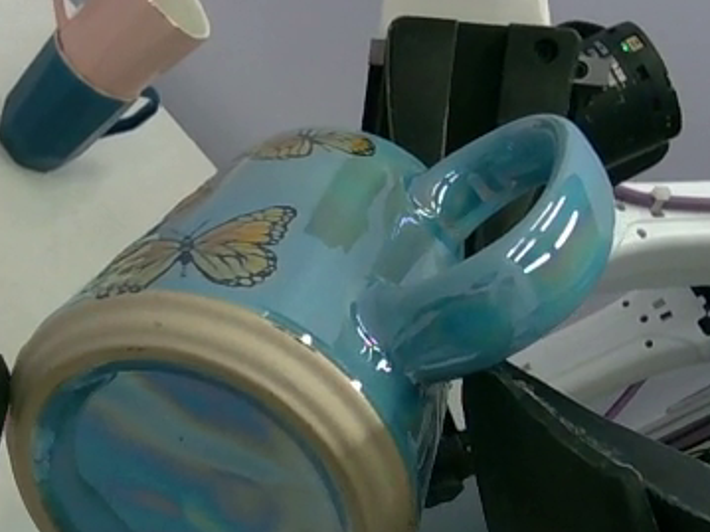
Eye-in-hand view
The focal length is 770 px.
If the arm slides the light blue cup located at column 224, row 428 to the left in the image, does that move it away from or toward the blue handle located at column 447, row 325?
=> Away from
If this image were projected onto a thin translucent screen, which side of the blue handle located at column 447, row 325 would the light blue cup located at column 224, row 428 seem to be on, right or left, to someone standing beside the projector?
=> Left
